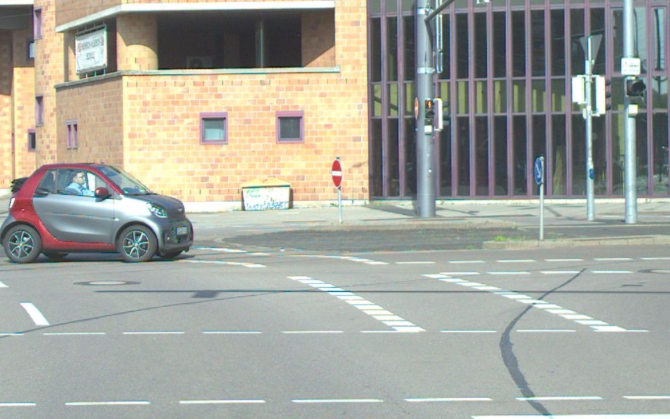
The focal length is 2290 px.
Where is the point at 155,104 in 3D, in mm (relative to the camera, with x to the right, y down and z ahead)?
(-5668, -3294, 72270)

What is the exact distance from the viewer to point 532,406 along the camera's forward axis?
14067 mm

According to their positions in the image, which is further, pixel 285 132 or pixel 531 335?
pixel 285 132

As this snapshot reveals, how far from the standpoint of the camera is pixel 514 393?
49.2 feet

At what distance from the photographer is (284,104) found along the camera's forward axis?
7226 centimetres

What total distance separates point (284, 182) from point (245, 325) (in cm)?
5017

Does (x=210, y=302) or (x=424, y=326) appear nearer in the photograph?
(x=424, y=326)

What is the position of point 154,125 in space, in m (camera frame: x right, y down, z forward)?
(-5.69, -2.64, 72.35)

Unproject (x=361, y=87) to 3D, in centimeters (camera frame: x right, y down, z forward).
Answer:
(83, -382, 7218)

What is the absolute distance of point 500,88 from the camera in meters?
73.5

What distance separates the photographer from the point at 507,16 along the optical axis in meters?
70.8

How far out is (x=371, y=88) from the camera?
237ft

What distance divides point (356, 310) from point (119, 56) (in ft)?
178

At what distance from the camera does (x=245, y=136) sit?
72.2 m

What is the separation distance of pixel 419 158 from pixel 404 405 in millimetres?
58018

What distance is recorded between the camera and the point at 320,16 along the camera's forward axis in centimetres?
7474

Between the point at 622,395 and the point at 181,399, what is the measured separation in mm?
2915

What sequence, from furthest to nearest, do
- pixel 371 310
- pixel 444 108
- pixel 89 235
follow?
pixel 444 108
pixel 89 235
pixel 371 310

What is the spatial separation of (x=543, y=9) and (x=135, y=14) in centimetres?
1356

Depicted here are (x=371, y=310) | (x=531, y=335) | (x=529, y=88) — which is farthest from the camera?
(x=529, y=88)

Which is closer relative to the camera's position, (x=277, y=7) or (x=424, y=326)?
(x=424, y=326)

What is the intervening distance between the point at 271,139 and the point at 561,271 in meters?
42.9

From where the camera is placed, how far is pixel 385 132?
72.2m
